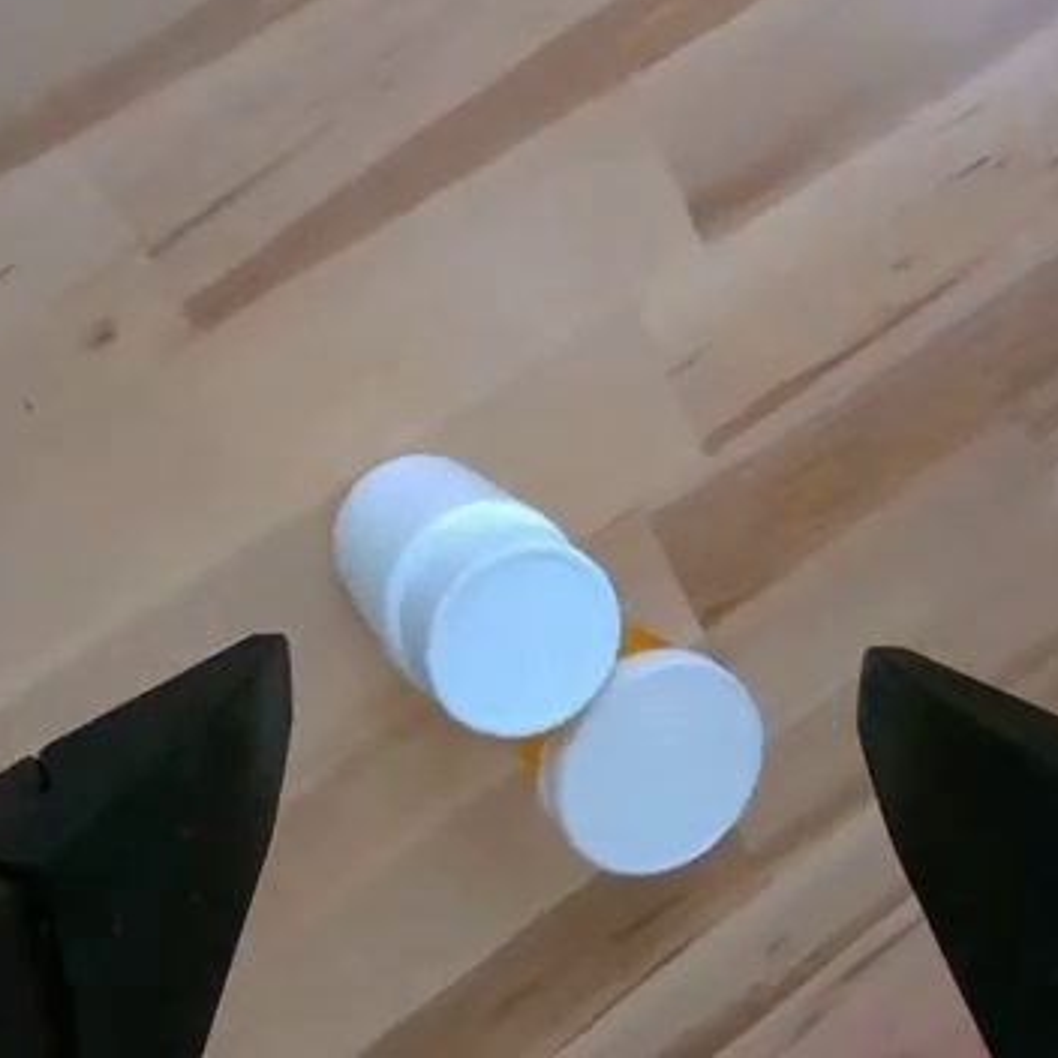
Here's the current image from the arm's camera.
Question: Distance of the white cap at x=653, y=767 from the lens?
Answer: About 187 mm from the camera.

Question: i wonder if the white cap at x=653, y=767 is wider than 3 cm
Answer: Yes.

